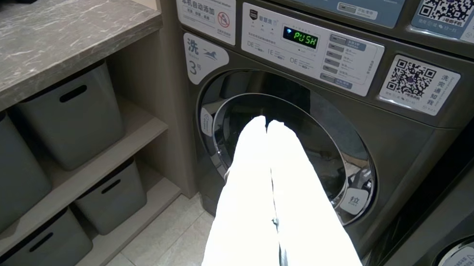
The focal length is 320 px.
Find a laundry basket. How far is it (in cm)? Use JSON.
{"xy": [71, 113], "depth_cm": 83.9}
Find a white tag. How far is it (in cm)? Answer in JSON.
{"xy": [206, 7], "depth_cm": 67.1}
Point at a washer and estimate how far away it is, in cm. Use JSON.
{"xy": [377, 99], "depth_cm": 57.4}
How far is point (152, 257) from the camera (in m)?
1.260
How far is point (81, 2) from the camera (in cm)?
83.1
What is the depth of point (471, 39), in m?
0.438
